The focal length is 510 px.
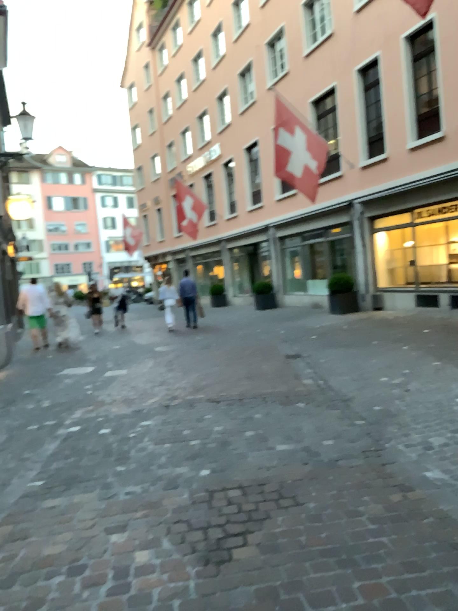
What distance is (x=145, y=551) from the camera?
2447mm

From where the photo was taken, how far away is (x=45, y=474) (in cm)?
361

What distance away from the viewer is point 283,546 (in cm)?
239

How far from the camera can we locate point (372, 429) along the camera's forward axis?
13.3 ft

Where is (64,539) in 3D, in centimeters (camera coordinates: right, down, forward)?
(-85, 124, 264)

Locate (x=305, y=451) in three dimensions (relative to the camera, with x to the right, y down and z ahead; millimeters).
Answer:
(558, 1098, 3684)

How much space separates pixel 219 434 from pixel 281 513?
1511 millimetres

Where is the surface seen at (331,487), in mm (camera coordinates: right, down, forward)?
(615, 1116, 3031)

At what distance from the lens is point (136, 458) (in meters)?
3.77

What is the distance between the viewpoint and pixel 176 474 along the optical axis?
11.1 ft

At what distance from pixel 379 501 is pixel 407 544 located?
0.45 m

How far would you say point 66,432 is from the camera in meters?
4.59

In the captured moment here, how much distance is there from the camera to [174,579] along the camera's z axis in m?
2.19

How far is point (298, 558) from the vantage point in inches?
89.7
